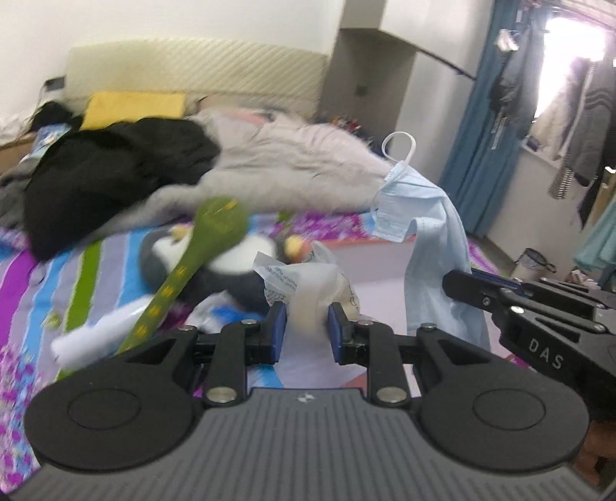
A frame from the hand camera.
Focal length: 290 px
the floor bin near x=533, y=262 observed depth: 162.3cm.
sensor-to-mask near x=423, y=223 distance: 16.9cm.
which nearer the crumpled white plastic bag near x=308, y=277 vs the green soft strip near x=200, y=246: The crumpled white plastic bag.
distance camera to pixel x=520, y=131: 110.6cm.
